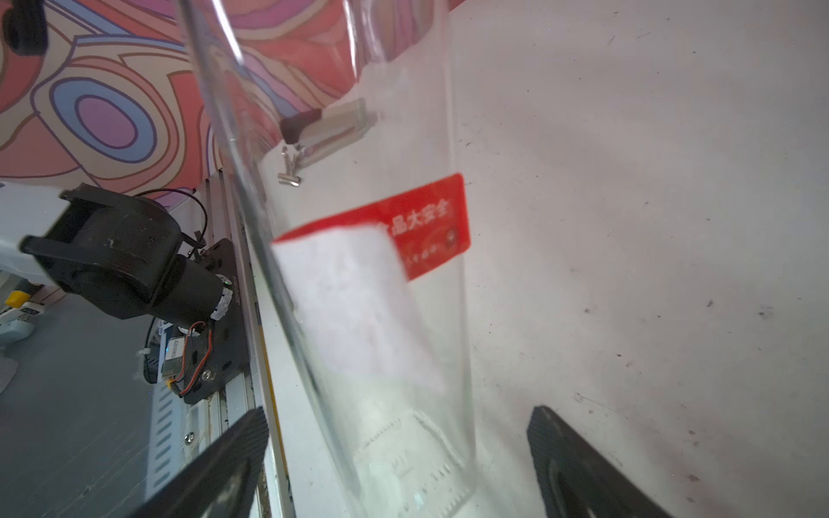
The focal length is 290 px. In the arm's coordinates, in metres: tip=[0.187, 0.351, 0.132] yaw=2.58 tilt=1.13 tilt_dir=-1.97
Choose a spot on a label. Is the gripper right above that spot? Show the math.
Label: at (177, 342)
Going straight down, the gripper lands at: (463, 456)
Error right in the image ~ -0.303 m
Error up in the image ~ 0.105 m
Image right, in the arm's axes = (cos(yaw), sin(yaw)) = (cos(2.58), sin(2.58)) = (-0.846, 0.533)
Image up, in the arm's axes = (-sin(yaw), cos(yaw)) = (-0.533, -0.846)
Move = error right * image right + error up * image up = -0.303 * (-0.846, 0.533) + 0.105 * (-0.533, -0.846) = (0.200, -0.250) m
Goal = tip + move = (0.187, 0.351) + (0.200, -0.250) = (0.387, 0.101) m
Distance to move = sqrt(0.200**2 + (-0.250)**2) = 0.320 m
Lined up (within 0.02 m)? 0.320 >= 0.02, so no
